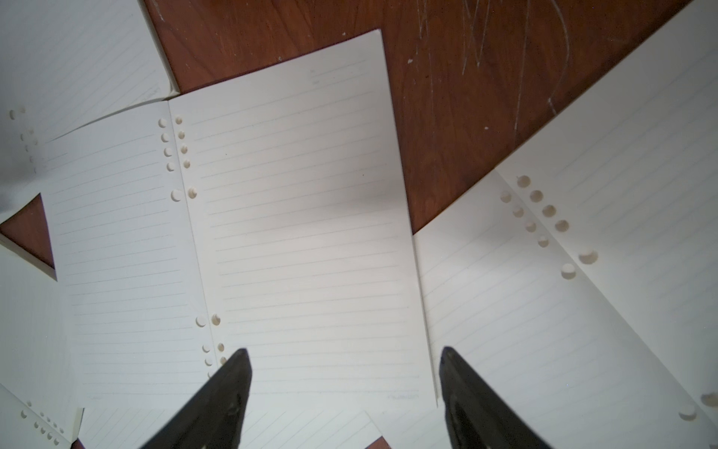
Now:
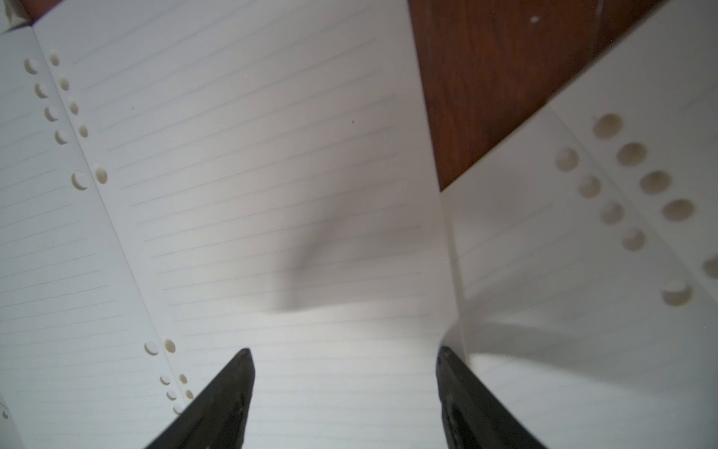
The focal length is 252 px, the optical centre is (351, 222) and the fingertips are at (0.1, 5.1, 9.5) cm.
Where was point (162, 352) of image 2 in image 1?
[208, 325]
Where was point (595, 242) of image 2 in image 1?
[524, 243]
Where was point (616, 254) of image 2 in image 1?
[534, 249]
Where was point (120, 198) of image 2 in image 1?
[202, 208]
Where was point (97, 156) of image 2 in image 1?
[192, 180]
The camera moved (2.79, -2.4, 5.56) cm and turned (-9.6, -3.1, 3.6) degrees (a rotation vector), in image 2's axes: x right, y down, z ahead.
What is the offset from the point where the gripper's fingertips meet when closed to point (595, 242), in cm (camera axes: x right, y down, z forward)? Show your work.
Match in image 1: (524, 243)
Lens distortion: small
Corrected for the turn = (524, 243) rotated by (9.6, 3.1, -3.6) degrees = (545, 189)
Shift in y = 189 - 242 = -53 px
Pixels from centre = 189 - 222 = -33 px
Depth = (focal length * move down - pixels from centre * move ahead) / shift = (252 * (-2.4) - (-33) * 5.56) / (-53) = (-604.8 - (-183.48)) / (-53) = -421.32 / (-53) = 7.9 cm
Right of the camera = (x - centre x) * depth / focal length = (595 - 351) * 7.9 / 252 = 7.6 cm
Down from the camera = (y - centre y) * depth / focal length = (242 - 222) * 7.9 / 252 = 0.6 cm
From the fingertips = (right, down, depth) - fingertips = (7.6, 0.6, 7.9) - (0.1, 5.1, 9.5) = (7.5, -4.5, -1.6) cm
Between the fingers? no
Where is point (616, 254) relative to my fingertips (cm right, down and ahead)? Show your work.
Match in image 1: (534, 249)
Lens distortion: small
Corrected for the turn = (534, 249) rotated by (9.6, 3.1, -3.6) degrees = (556, 194)
Shift in x = 556 - 616 = -60 px
Pixels from centre = 556 - 351 = 205 px
Depth = (focal length * move right - pixels from centre * move ahead) / shift = (252 * 2.79 - 205 * 5.56) / (-60) = (703.08 - 1139.8) / (-60) = -436.72 / (-60) = 7.3 cm
Right of the camera = (x - centre x) * depth / focal length = (616 - 351) * 7.3 / 252 = 7.7 cm
Down from the camera = (y - centre y) * depth / focal length = (254 - 222) * 7.3 / 252 = 0.9 cm
From the fingertips = (right, down, depth) - fingertips = (7.7, 0.9, 7.3) - (0.1, 5.1, 9.5) = (7.6, -4.2, -2.2) cm
Between the fingers? no
